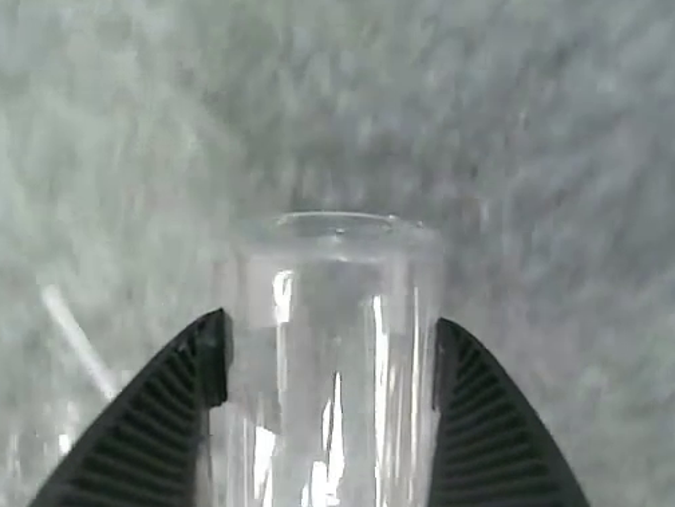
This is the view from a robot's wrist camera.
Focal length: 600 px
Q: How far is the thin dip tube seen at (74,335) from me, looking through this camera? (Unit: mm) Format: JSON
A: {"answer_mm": 166}
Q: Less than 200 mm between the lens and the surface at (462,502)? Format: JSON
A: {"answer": true}
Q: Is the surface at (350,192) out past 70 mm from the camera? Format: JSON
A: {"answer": true}
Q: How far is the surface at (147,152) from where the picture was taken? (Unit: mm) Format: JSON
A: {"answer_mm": 151}
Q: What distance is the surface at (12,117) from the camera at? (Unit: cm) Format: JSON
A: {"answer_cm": 15.5}
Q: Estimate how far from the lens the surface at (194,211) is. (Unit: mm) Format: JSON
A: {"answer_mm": 150}
